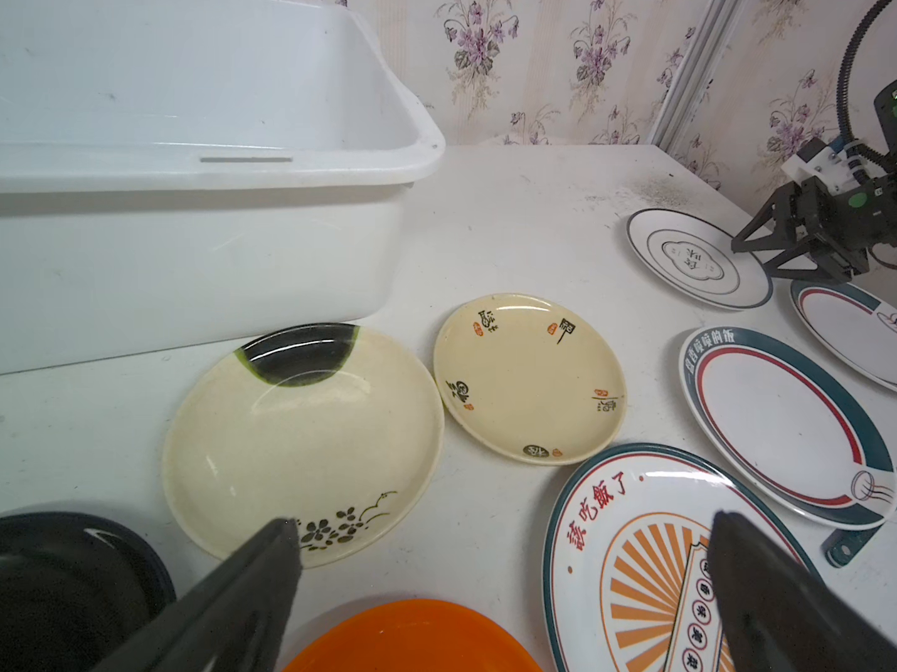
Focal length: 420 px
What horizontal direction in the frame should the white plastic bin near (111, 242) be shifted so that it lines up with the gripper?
right

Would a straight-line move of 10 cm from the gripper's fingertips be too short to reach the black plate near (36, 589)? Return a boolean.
true

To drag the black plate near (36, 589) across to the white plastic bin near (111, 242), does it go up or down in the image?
up

